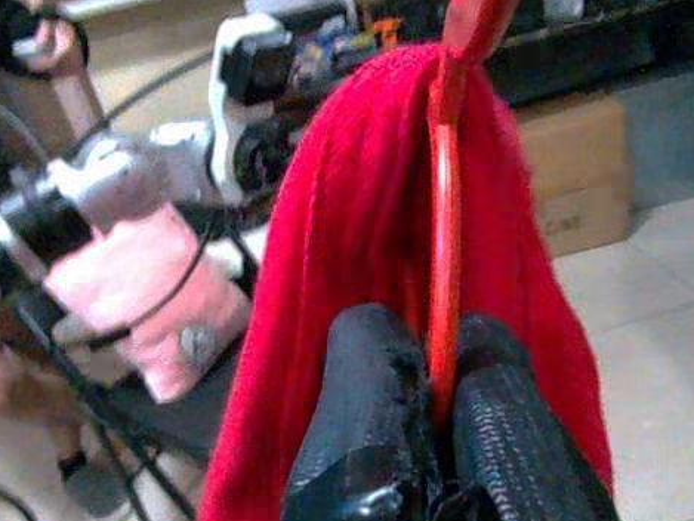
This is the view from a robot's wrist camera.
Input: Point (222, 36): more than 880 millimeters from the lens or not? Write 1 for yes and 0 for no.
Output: 0
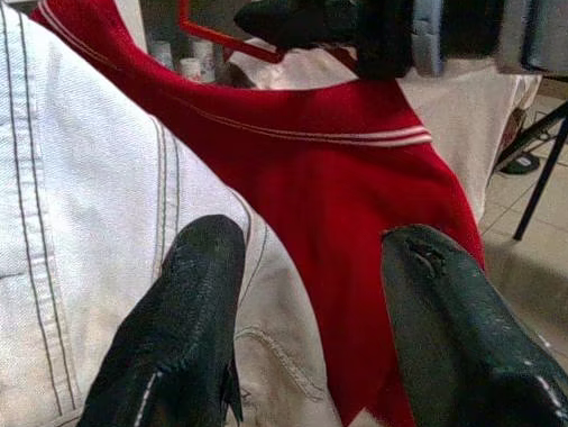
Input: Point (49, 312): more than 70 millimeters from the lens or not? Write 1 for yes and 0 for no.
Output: 1
